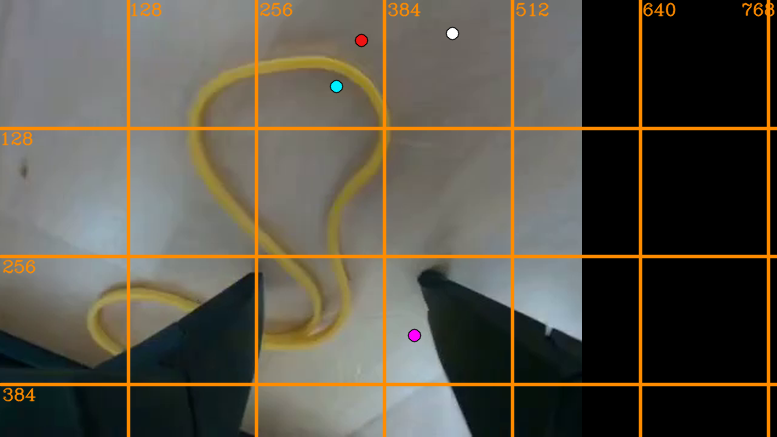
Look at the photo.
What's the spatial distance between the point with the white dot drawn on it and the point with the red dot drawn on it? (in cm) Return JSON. {"answer_cm": 1.4}
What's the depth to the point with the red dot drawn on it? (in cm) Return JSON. {"answer_cm": 6.3}
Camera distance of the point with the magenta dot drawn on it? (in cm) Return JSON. {"answer_cm": 10.1}
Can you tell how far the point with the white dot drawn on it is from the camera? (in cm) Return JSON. {"answer_cm": 6.1}
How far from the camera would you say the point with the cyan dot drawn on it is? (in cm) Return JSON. {"answer_cm": 6.8}
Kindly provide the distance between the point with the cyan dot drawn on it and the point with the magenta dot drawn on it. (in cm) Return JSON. {"answer_cm": 6.7}
